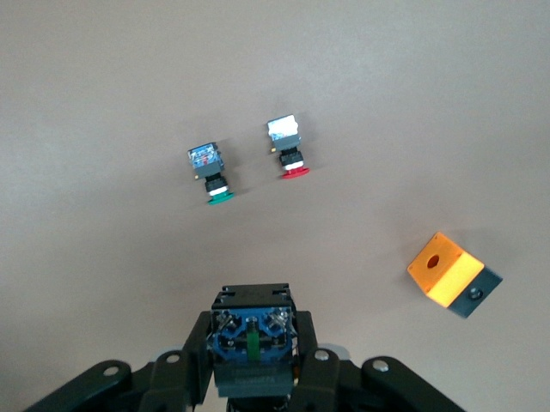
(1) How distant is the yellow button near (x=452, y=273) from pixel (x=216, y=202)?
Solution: about 12.2 inches
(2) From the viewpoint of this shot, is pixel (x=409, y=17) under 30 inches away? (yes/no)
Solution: yes
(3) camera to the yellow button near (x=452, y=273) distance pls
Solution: about 16.0 inches
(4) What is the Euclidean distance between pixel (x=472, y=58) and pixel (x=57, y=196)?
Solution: about 23.1 inches
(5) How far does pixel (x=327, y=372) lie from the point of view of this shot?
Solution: about 4.2 inches
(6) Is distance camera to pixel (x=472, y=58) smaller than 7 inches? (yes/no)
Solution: no
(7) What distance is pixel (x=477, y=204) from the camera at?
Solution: about 18.0 inches
